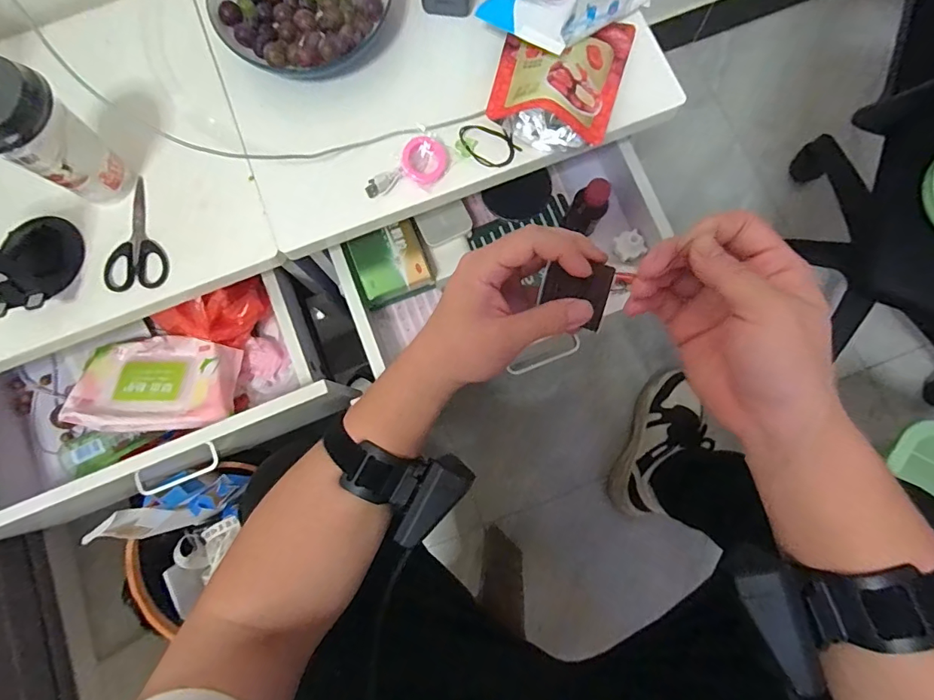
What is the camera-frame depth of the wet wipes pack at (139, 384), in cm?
57.2
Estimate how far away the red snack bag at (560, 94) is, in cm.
50.1
